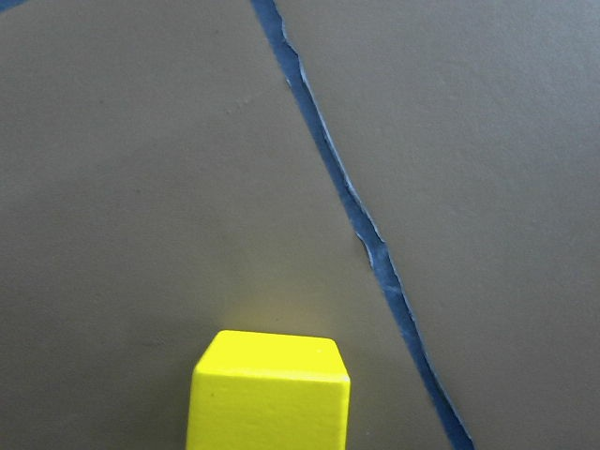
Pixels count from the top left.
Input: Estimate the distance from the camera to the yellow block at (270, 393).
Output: 13.6 centimetres.
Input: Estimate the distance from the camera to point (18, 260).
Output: 18.2 centimetres.
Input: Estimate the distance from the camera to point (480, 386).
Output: 18.9 centimetres.
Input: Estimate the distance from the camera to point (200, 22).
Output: 18.6 centimetres.
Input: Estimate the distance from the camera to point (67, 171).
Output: 18.3 centimetres.
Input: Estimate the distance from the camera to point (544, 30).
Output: 19.2 centimetres.
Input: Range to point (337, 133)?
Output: 18.8 centimetres.
